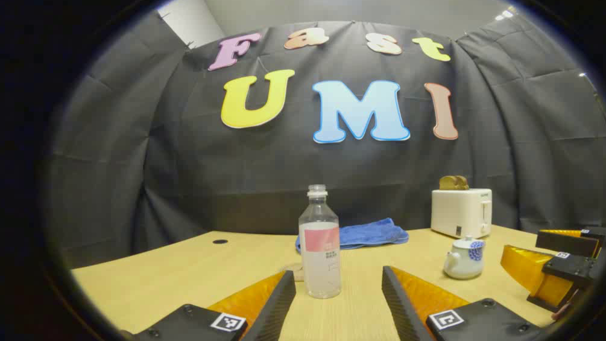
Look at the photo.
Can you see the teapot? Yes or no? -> Yes.
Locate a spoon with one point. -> I can't spot any spoon.
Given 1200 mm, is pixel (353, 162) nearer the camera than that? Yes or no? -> Yes.
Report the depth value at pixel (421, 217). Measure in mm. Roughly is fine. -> 627 mm.
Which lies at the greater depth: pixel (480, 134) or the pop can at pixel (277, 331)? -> This image doesn't seem to have a pop can in it.
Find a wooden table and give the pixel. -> (188, 268)
